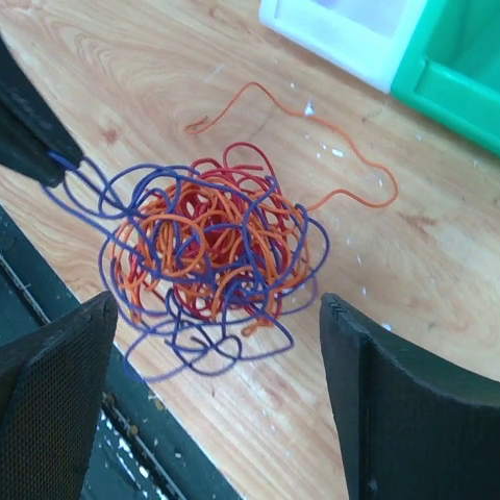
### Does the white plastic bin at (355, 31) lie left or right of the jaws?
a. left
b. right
b

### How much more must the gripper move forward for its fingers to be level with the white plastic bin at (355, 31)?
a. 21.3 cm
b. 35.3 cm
a

